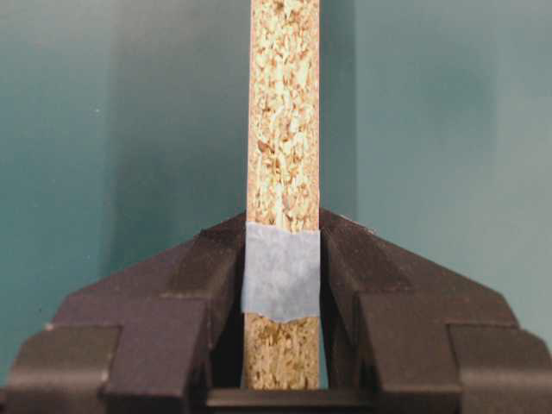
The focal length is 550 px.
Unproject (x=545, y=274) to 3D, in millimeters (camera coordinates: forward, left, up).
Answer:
(174, -89, -23)

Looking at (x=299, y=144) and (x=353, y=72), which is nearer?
(x=299, y=144)

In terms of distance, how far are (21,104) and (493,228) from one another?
15.4 cm

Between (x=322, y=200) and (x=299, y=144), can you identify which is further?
(x=322, y=200)

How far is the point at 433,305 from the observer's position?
0.259ft

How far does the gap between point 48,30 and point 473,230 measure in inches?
5.85

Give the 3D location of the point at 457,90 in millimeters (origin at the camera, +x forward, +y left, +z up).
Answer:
(178, -62, 37)

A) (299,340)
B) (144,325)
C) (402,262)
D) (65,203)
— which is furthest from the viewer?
(65,203)

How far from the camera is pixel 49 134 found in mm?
170

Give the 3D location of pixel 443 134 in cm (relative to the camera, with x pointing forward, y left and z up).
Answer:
(17.6, -5.7, 2.2)

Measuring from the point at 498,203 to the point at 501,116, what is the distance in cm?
2.8

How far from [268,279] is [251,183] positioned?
2.5 centimetres

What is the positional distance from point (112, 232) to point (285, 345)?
0.07m

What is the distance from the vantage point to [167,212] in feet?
0.56

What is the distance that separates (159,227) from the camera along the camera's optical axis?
0.17 meters

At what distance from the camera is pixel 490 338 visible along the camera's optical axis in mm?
71

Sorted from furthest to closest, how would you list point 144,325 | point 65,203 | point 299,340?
1. point 65,203
2. point 299,340
3. point 144,325

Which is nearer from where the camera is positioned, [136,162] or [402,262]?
[402,262]

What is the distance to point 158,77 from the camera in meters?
0.17

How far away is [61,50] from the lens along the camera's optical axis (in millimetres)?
172

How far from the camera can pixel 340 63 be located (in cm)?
17.7

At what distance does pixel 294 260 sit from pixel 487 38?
0.343 feet

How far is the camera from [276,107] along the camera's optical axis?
0.461ft
